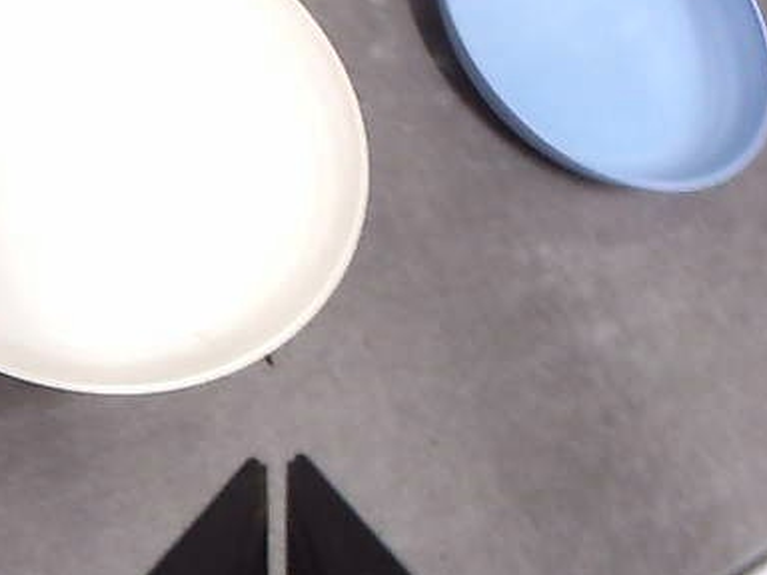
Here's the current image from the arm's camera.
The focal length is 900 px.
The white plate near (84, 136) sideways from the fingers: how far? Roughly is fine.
left 8cm
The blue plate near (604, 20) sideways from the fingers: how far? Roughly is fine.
right 17cm
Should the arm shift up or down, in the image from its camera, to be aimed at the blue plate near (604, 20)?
up
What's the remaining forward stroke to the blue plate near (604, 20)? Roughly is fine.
around 39cm
